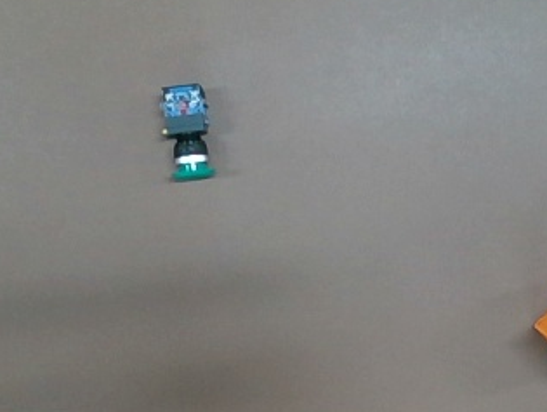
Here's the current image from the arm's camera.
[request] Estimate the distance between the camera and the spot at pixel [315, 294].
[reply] ~62.0 cm.
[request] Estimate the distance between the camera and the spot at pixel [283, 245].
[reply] ~61.8 cm.
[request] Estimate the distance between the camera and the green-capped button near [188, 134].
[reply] ~59.3 cm.
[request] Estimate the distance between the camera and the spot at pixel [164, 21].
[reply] ~60.9 cm.
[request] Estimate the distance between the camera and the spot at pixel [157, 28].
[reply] ~60.9 cm.
